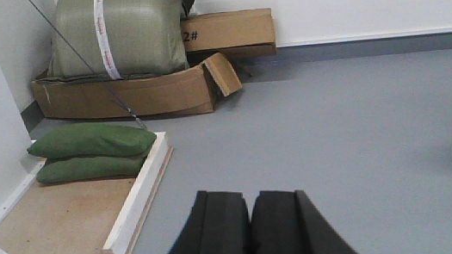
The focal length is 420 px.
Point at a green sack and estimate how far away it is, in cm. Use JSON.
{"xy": [75, 139], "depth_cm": 165.3}
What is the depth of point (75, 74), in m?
1.96
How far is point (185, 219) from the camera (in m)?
1.46
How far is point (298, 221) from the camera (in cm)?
11.4
